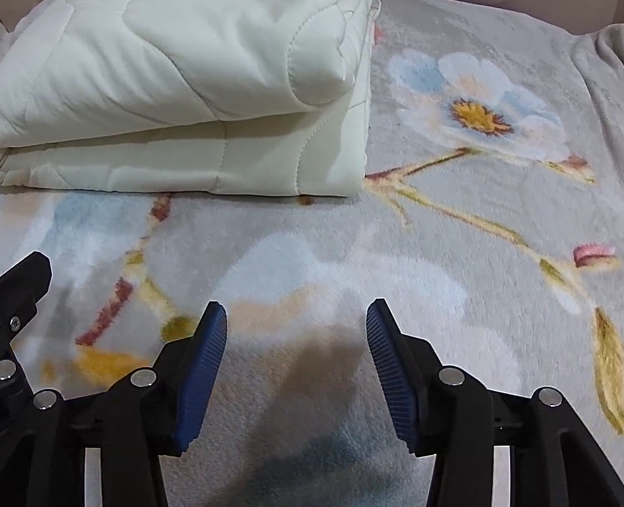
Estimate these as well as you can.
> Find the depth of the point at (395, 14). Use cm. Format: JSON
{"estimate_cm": 30.6}
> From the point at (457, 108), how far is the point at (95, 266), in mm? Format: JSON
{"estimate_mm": 267}
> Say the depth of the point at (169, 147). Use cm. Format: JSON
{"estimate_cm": 15.8}
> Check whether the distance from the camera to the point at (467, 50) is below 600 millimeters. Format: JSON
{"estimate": true}
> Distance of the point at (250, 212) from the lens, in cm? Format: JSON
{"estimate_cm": 17.4}
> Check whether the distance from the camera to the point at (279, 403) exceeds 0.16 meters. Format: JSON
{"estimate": false}
